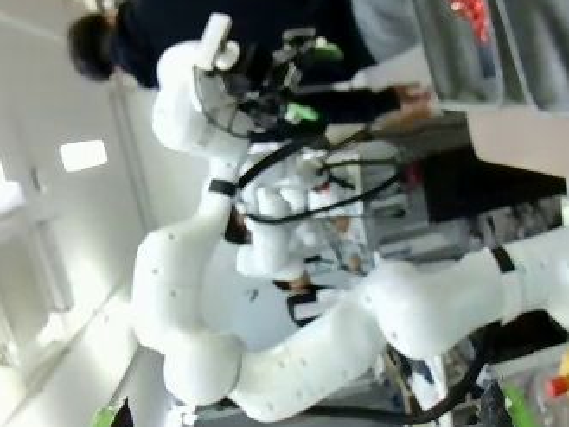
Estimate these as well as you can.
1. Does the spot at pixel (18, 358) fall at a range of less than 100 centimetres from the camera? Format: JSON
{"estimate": false}
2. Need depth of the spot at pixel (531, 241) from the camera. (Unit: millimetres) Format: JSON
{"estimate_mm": 944}
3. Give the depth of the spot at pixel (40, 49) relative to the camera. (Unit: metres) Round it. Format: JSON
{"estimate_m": 4.44}
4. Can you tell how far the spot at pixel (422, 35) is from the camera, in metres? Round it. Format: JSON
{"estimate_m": 0.96}
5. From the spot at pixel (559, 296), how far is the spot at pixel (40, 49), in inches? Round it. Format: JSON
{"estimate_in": 174}
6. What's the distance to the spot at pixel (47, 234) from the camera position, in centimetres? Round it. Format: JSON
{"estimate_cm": 379}
